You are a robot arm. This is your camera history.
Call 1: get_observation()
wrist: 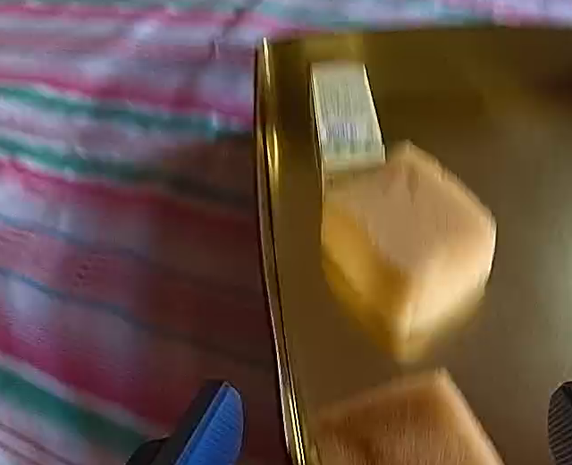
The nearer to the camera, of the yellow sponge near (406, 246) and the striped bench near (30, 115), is the yellow sponge.
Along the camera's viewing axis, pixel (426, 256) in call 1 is 21 cm out.
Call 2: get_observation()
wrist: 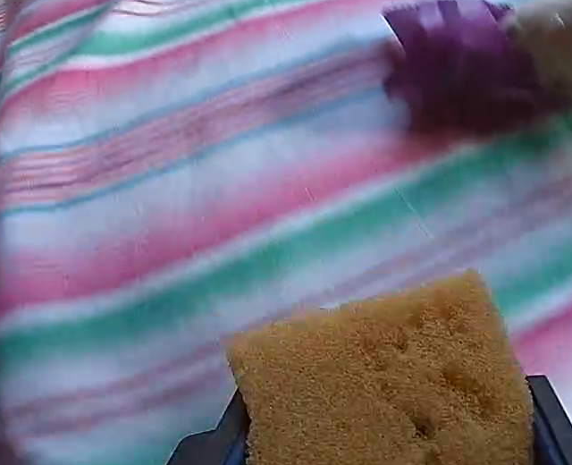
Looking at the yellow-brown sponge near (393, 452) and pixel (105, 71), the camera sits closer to the yellow-brown sponge near (393, 452).
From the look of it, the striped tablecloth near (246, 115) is 20 cm from the camera.
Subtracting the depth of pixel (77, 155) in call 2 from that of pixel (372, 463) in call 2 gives -11 cm.
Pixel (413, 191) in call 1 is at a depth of 23 cm.
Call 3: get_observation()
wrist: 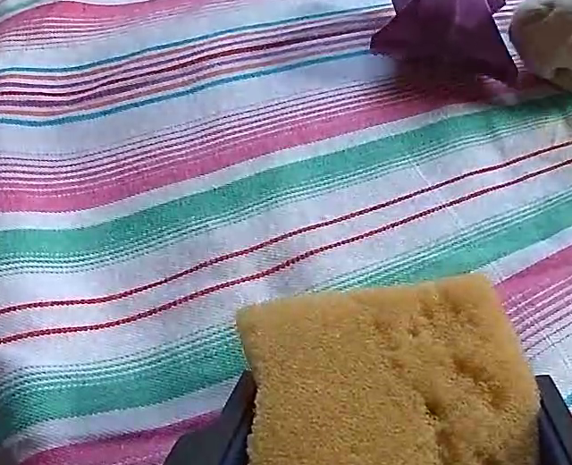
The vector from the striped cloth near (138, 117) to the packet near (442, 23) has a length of 11 cm.
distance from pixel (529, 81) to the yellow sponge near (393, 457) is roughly 17 cm
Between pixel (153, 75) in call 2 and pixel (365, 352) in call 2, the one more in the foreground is pixel (365, 352) in call 2.
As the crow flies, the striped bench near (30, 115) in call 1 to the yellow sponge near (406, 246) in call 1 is 27 cm.
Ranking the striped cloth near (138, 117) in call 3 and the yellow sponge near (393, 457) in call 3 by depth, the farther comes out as the striped cloth.
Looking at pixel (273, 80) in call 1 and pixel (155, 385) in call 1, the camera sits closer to pixel (155, 385) in call 1.
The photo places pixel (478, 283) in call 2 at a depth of 12 cm.
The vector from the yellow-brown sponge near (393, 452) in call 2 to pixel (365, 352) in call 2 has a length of 2 cm.
